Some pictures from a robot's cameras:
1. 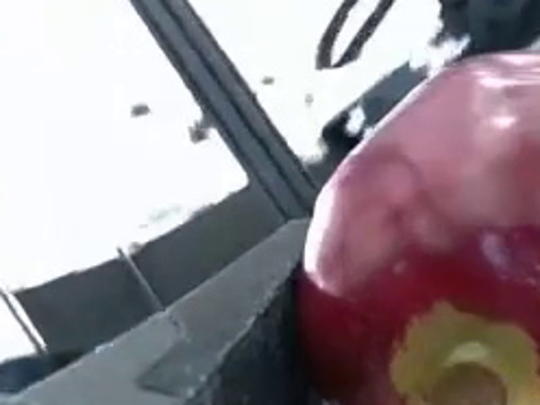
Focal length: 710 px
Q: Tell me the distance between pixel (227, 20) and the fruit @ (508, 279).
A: 3.849 metres
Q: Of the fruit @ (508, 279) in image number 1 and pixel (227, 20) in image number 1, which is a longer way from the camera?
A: pixel (227, 20) in image number 1
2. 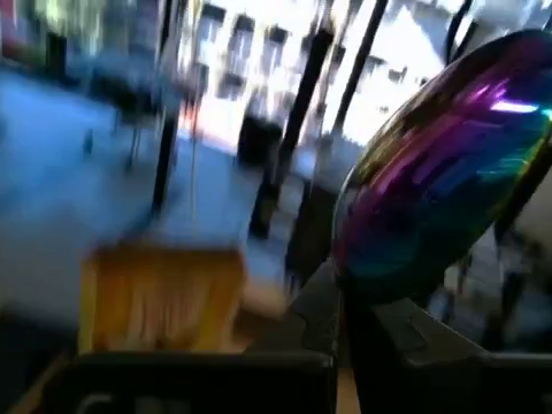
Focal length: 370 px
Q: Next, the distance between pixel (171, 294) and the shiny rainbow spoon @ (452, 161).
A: 0.413 metres
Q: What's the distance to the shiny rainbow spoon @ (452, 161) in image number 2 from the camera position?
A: 0.067 metres
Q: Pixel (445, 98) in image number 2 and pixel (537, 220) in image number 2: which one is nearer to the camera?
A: pixel (445, 98) in image number 2
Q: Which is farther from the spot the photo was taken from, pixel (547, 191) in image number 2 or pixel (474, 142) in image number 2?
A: pixel (547, 191) in image number 2
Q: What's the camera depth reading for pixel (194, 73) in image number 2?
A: 3.162 metres
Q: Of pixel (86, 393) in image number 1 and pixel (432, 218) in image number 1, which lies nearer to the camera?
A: pixel (86, 393) in image number 1
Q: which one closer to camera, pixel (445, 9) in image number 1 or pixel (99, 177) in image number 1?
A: pixel (445, 9) in image number 1
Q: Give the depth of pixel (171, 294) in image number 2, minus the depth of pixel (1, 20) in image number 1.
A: -2.734 metres
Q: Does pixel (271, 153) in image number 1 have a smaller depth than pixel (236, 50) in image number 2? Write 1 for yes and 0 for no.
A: 1
